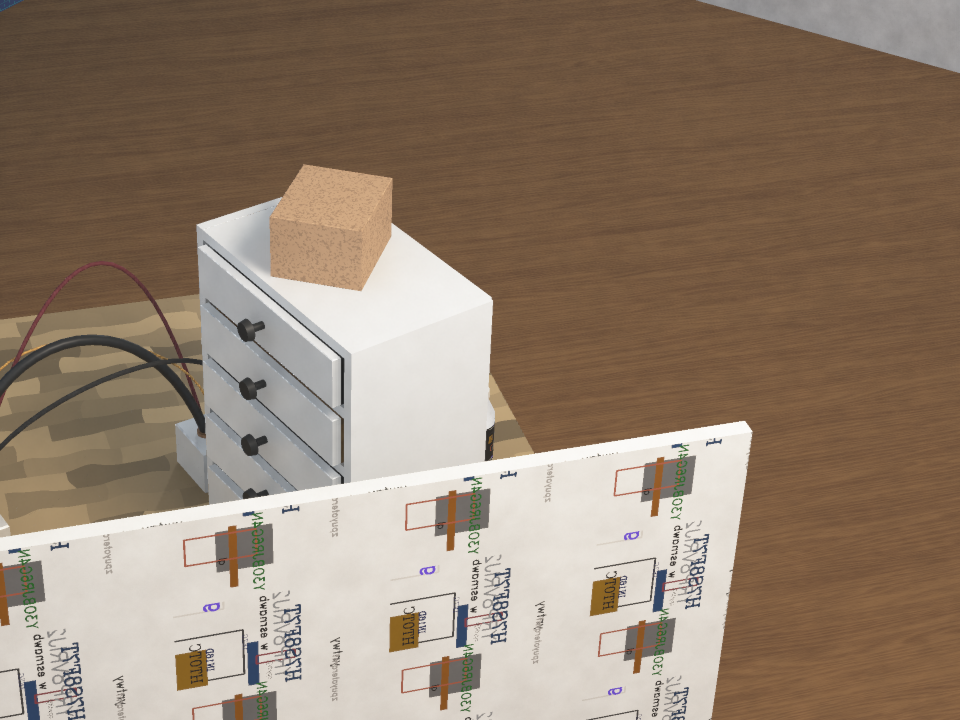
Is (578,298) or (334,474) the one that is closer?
(334,474)

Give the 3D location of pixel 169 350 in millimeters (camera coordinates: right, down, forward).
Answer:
(-460, -14, 3031)

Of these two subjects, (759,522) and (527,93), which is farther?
(527,93)

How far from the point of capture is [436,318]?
2.341 metres

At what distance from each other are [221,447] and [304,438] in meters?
0.238

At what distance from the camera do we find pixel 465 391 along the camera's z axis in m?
2.425

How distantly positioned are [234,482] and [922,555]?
5.749 feet

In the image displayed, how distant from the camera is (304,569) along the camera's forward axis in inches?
80.63

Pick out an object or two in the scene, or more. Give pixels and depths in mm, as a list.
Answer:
- box [331, 227]: 2343 mm

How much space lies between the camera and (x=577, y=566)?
7.086 feet

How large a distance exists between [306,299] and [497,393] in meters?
0.661

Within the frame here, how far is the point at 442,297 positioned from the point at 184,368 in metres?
0.498

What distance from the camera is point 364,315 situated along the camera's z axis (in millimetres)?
2341

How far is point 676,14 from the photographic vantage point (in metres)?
5.919

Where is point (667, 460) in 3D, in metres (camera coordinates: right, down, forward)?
(0.194, 0.104, 2.114)

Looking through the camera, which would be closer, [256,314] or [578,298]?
[256,314]

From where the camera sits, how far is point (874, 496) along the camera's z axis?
407.9 centimetres

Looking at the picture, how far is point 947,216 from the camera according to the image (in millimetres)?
5015
